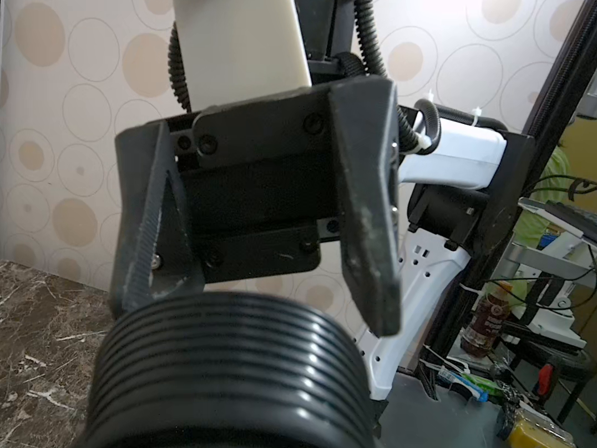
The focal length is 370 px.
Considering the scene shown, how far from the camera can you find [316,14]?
0.648 ft

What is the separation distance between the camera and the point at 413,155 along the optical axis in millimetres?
349

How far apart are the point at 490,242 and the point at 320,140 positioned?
0.397 meters

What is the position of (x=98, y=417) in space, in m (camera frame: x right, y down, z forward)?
(-0.035, 0.032, 0.060)

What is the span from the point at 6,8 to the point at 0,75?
119 mm

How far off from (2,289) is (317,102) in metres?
0.737

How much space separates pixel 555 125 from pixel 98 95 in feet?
2.676

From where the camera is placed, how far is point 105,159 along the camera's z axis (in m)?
0.715

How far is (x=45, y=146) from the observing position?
2.297 feet

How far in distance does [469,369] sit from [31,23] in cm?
116.8

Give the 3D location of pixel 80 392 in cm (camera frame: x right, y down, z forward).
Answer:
(-31.0, 22.6, 47.4)

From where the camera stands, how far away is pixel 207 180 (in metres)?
0.146

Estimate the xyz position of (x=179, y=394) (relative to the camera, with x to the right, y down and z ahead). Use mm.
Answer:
(-19, 26, 57)

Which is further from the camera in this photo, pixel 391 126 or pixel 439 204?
pixel 439 204

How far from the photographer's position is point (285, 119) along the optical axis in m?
0.137

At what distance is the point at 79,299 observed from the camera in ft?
2.144

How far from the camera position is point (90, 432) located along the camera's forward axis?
0.197ft

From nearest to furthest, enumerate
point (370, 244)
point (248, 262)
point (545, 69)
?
point (370, 244) < point (248, 262) < point (545, 69)

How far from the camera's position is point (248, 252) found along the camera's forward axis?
155mm

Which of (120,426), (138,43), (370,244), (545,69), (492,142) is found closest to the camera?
(120,426)

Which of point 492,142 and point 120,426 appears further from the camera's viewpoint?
point 492,142

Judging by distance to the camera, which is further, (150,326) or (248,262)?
(248,262)

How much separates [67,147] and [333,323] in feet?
2.661
